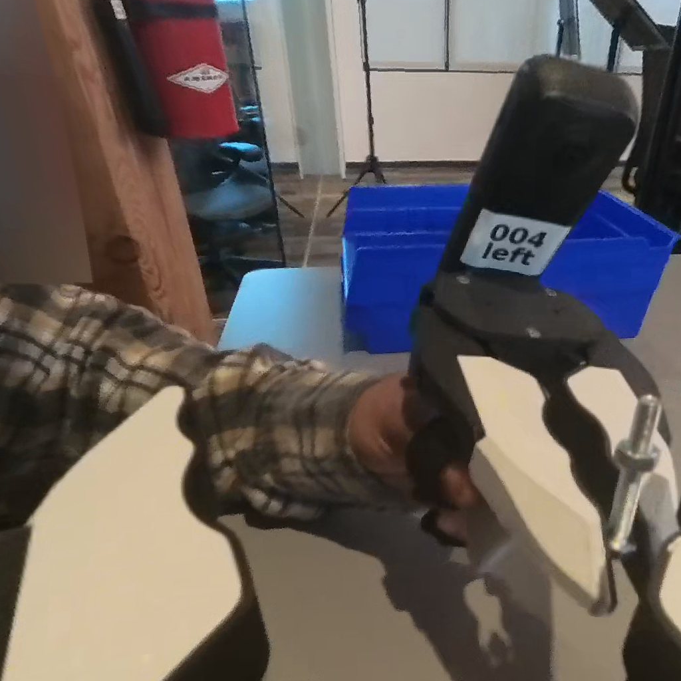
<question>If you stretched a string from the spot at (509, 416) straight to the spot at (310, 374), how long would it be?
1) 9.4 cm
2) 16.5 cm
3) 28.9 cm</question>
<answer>2</answer>
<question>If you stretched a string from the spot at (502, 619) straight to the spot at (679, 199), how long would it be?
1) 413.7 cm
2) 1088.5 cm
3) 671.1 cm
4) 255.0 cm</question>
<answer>4</answer>
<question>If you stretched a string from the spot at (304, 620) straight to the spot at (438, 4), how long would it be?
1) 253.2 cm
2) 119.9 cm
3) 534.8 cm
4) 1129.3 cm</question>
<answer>3</answer>
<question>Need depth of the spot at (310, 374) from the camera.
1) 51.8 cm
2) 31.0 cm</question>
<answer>2</answer>
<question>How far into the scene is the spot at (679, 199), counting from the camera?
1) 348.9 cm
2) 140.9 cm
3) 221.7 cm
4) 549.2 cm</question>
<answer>3</answer>
